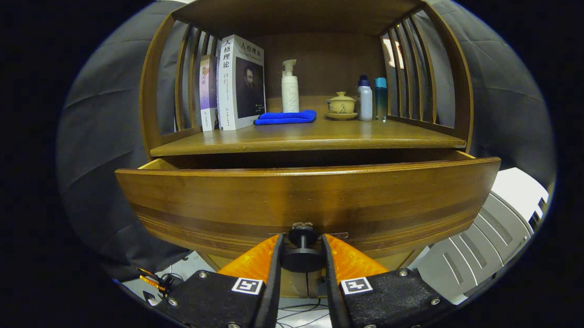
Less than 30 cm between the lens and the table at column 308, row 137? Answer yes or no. yes
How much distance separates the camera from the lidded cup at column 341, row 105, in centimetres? 38.5
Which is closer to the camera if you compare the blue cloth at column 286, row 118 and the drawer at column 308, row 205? drawer
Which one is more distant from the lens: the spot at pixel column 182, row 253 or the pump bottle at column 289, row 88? spot at pixel column 182, row 253
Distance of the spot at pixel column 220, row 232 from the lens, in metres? 0.156
